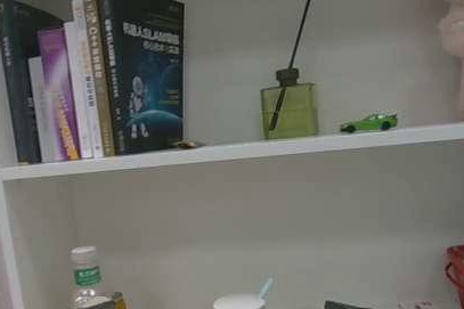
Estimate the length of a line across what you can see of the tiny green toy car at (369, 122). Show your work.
Physical size ≈ 3.2 cm
Opposite edges: (341, 124), (396, 121)
Apparent size = √((396 − 341)² + (124 − 121)²) = 55 px
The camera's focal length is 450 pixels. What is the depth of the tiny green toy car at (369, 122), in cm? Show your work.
Distance from the camera = focal length × physical size / apparent size = 450 × 3.2 / 55 = 26.2 cm
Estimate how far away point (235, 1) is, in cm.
31.6
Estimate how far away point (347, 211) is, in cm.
33.6
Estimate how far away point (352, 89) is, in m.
0.318
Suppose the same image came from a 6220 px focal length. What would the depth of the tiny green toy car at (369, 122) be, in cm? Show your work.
Distance from the camera = focal length × physical size / apparent size = 6220 × 3.2 / 55 = 361.9 cm
